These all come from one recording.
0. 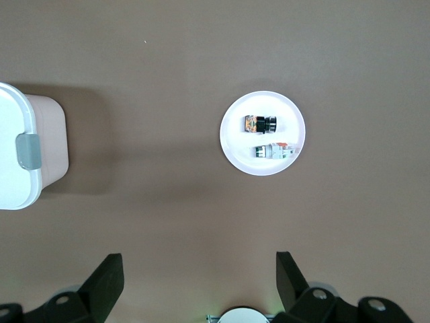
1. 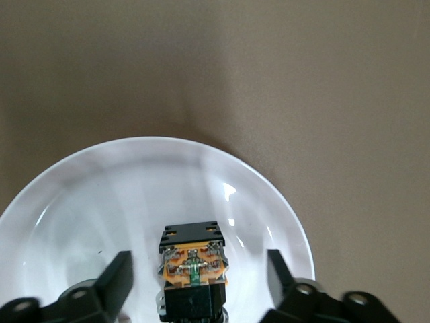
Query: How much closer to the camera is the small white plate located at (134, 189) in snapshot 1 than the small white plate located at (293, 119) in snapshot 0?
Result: 41.5 cm
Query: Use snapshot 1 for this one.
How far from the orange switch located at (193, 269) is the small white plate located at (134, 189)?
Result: roughly 5.6 cm
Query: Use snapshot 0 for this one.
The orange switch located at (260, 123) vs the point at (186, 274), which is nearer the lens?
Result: the orange switch located at (260, 123)
